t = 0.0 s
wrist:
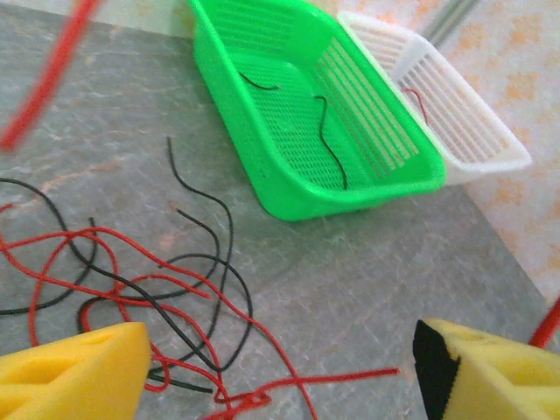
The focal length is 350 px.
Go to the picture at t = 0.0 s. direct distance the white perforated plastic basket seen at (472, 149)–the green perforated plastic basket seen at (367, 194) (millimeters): 421
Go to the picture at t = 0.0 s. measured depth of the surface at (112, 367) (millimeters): 77
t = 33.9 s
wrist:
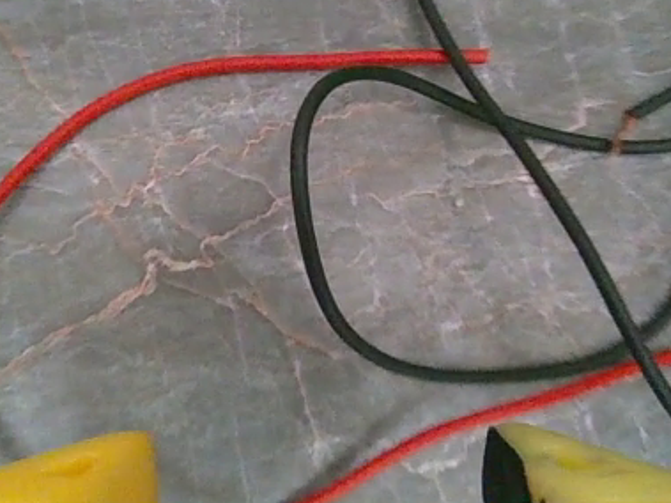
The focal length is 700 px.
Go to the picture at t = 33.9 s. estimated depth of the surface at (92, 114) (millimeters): 144
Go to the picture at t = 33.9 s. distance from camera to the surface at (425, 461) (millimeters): 159
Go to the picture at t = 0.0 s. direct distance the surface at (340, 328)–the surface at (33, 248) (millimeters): 285
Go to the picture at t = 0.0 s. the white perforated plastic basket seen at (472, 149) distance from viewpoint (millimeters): 633
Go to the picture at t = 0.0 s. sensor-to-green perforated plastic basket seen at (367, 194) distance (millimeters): 331
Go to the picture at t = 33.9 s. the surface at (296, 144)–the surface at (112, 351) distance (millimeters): 59
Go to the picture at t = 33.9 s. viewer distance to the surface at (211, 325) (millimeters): 151
